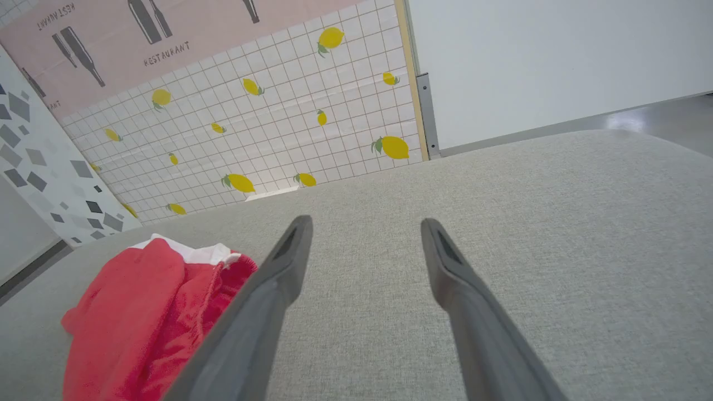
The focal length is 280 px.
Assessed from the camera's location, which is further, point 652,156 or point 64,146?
point 64,146

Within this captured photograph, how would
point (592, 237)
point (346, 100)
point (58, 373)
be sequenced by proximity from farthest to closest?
point (346, 100) > point (58, 373) > point (592, 237)

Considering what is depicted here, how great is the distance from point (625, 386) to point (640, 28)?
3.886 feet

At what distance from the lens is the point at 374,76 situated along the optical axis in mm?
791

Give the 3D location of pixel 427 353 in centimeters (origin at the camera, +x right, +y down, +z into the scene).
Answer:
(4.5, 9.9, 17.5)

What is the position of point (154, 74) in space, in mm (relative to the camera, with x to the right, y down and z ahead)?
(-633, -386, 837)

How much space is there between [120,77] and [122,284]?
2.901ft

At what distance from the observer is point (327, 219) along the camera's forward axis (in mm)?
338

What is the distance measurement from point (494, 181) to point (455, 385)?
0.226m

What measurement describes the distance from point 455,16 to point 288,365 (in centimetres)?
100.6

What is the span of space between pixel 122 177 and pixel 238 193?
477 millimetres

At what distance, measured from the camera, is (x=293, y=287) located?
3.43 inches

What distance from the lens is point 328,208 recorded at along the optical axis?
362mm

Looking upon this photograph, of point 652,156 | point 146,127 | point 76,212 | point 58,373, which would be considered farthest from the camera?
point 76,212

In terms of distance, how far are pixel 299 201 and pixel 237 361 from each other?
0.356 metres

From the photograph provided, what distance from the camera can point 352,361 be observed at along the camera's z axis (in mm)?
184

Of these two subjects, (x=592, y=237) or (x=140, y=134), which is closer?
(x=592, y=237)

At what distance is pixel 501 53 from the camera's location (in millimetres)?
884

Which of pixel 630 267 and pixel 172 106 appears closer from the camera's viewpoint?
pixel 630 267

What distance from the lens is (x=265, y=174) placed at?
3.281 feet

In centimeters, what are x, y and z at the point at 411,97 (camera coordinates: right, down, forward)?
(16.1, -29.9, 81.0)

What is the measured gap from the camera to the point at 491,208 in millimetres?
274

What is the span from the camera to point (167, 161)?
3.294ft
